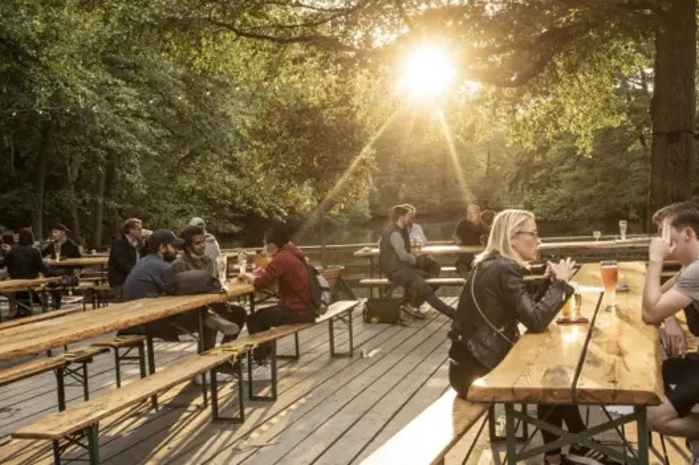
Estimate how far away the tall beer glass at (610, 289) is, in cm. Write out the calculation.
Endpoints: (609, 261), (609, 310)
Physical size ~ 30.9 cm
Size in pixels = 310 - 261 = 49 px
Focal length ~ 730 px
Depth = focal length * physical size / size in pixels = 730 * 30.9 / 49 = 460.3 cm
